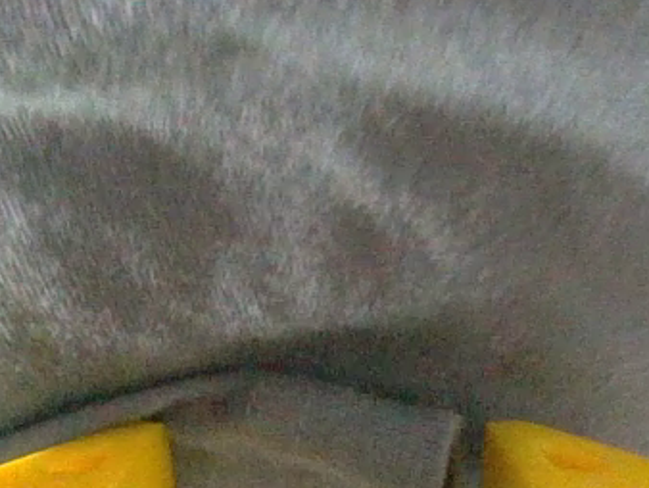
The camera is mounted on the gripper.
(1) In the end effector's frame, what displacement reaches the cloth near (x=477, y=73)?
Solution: Right by 0.017 meters; up by 0.046 meters; forward by 0.013 meters
